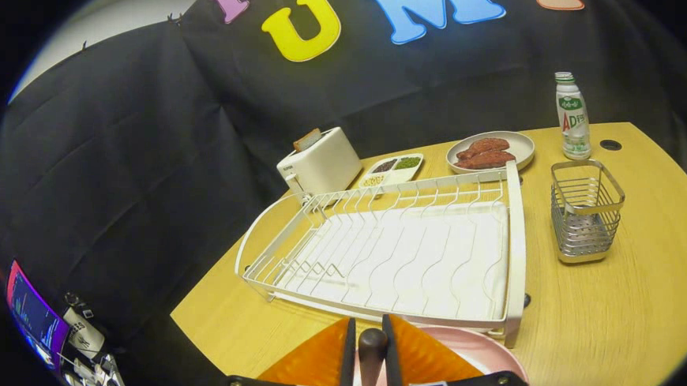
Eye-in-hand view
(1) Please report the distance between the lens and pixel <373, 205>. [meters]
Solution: About 0.540 m.
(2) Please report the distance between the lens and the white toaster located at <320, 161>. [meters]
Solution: About 0.618 m.
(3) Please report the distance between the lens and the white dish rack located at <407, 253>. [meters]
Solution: About 0.348 m.
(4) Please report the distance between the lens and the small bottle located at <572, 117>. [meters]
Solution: About 0.302 m.
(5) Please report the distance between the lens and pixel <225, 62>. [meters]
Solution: About 0.883 m.
